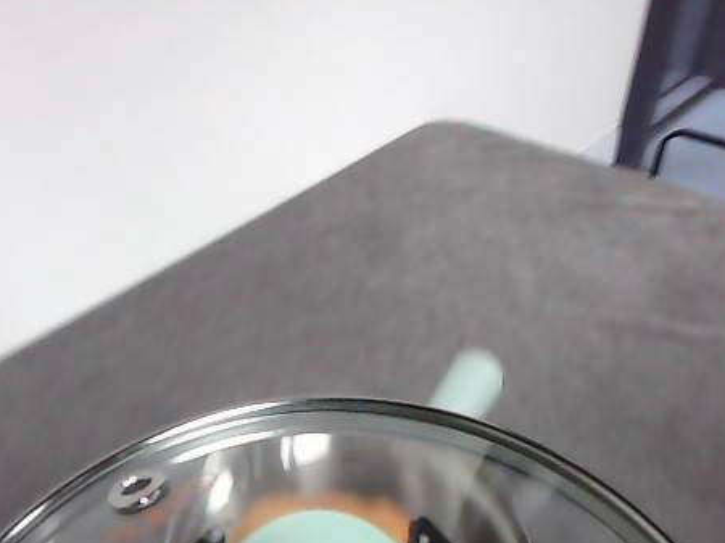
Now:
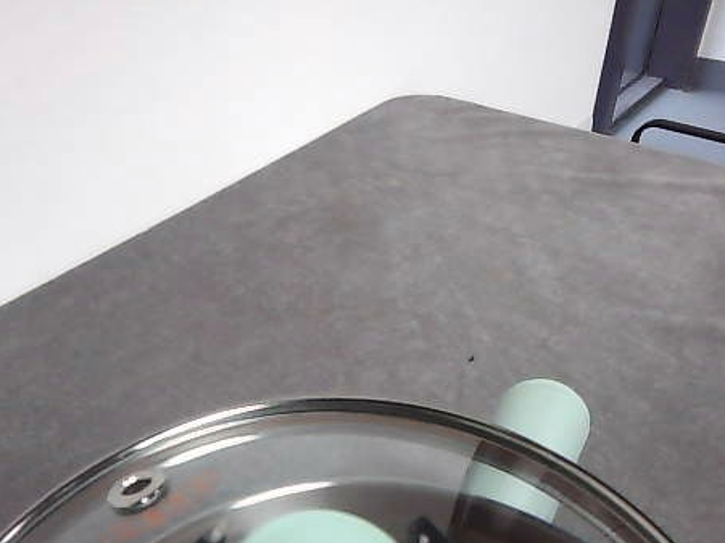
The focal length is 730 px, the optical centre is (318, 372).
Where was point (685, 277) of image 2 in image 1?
[635, 285]
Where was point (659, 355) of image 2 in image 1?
[601, 343]
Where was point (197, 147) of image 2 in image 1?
[262, 171]
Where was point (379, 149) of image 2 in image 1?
[408, 170]
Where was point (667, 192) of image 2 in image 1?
[638, 213]
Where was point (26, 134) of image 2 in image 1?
[141, 167]
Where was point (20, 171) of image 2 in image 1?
[135, 194]
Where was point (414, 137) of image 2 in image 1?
[438, 160]
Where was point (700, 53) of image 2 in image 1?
out of view
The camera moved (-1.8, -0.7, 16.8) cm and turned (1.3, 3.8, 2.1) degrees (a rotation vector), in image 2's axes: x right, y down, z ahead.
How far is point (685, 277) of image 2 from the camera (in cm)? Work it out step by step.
Match in image 1: (635, 285)
Lens distortion: small
Without the rotation = (635, 285) rotated by (-1.3, -3.8, -2.1) degrees = (575, 293)
Disparity in x = 575 − 685 = -110 px
Pixels from centre = 575 − 318 = 257 px
Depth = (focal length × move right − pixels from centre × move ahead) ÷ disparity = (730 × (-1.8) − 257 × 16.8) ÷ (-110) = (-1314 − 4317.6) ÷ (-110) = -5631.6 ÷ (-110) = 51.2 cm
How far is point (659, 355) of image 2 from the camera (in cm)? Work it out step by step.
Match in image 1: (601, 343)
Lens distortion: small
Without the rotation = (601, 343) rotated by (-1.3, -3.8, -2.1) degrees = (546, 351)
Disparity in x = 546 − 659 = -113 px
Pixels from centre = 546 − 318 = 228 px
Depth = (focal length × move right − pixels from centre × move ahead) ÷ disparity = (730 × (-1.8) − 228 × 16.8) ÷ (-113) = (-1314 − 3830.4) ÷ (-113) = -5144.4 ÷ (-113) = 45.5 cm
